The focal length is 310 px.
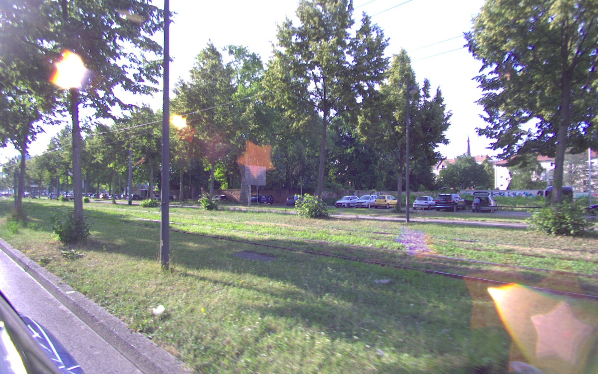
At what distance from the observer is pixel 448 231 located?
11276mm

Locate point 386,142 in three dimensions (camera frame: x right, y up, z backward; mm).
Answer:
(6933, 3213, -23503)

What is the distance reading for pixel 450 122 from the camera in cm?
2450

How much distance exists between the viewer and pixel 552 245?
844 cm

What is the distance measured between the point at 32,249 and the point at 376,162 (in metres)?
64.8

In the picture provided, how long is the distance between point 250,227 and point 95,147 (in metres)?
31.2

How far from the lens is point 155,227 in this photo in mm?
12886

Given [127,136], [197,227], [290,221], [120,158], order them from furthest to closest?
[120,158], [127,136], [290,221], [197,227]

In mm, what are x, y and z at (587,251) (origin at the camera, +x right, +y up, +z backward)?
(7095, -1538, -7510)

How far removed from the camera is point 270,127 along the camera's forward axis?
3684cm

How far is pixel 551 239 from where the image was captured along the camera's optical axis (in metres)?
9.41

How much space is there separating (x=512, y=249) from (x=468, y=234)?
2.92m

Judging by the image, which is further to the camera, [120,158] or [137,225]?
[120,158]

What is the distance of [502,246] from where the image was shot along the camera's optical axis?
7995 millimetres

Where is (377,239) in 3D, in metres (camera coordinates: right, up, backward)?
(2.58, -1.60, -9.58)

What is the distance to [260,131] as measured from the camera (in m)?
33.7

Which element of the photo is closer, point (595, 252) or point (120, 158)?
point (595, 252)

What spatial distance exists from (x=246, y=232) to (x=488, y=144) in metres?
18.5

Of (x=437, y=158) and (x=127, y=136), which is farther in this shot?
(x=127, y=136)

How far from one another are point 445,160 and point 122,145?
3262 cm

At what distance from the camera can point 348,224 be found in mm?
14230

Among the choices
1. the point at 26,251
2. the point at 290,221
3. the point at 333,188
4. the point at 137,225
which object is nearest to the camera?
the point at 26,251

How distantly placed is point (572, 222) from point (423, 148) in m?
17.3
